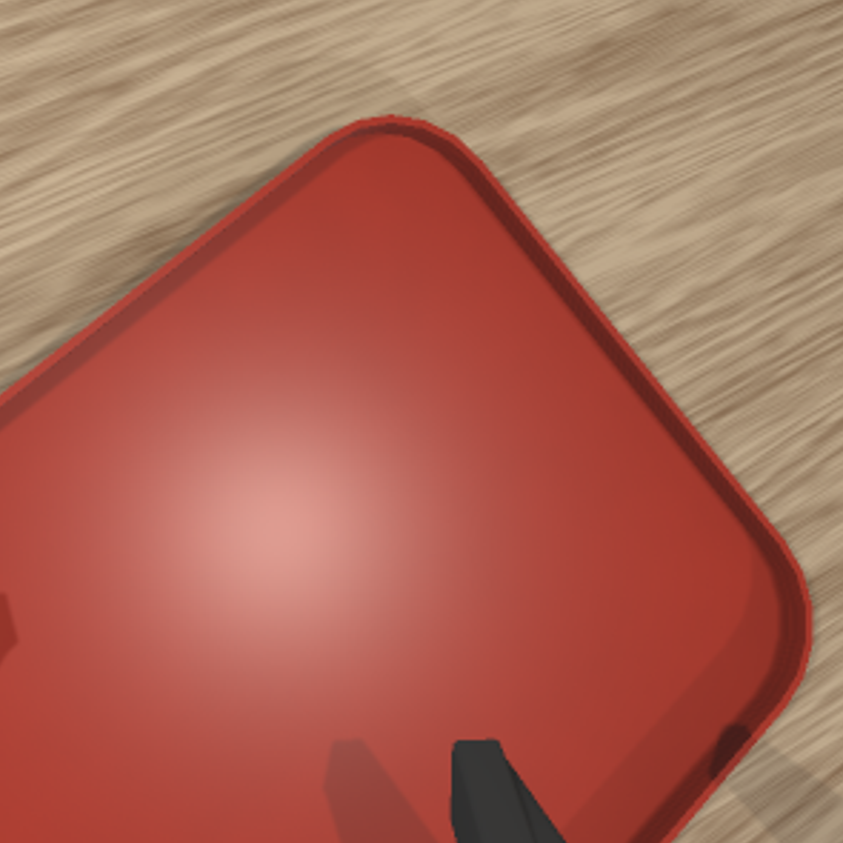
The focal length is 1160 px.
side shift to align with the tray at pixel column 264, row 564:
19 mm to the right
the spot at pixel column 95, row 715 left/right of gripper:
left
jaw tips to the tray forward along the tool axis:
162 mm
